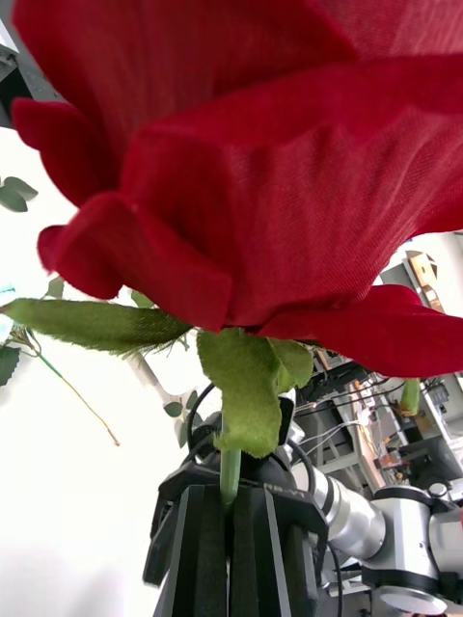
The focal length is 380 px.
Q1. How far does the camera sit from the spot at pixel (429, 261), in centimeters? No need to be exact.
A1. 462cm or so.

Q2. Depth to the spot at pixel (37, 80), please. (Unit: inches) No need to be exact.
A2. It's about 80in away.

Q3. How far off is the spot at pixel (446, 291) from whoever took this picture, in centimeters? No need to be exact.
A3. 458cm.

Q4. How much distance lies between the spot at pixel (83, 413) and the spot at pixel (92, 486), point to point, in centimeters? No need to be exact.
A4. About 10cm.

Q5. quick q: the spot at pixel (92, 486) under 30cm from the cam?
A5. No.

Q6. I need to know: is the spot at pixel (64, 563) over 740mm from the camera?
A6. No.

